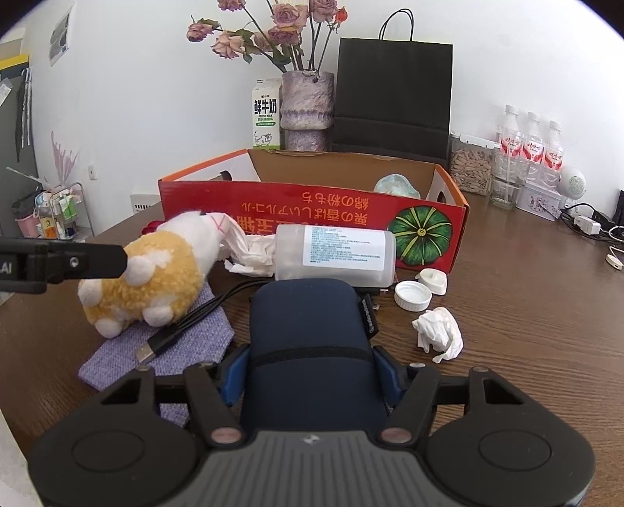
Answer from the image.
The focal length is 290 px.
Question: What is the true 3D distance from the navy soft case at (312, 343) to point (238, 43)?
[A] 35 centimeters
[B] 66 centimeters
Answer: B

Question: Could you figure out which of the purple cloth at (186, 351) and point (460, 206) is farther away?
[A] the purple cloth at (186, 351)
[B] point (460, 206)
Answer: B

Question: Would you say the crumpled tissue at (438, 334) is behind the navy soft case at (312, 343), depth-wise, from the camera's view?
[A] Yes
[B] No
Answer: A

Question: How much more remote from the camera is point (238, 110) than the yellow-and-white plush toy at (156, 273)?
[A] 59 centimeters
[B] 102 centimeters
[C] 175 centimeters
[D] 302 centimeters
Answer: A

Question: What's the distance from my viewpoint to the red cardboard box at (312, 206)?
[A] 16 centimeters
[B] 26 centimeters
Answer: B

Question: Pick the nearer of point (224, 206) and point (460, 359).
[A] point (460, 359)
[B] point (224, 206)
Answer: A

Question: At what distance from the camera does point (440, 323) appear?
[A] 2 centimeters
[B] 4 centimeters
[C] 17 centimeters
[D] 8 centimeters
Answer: C

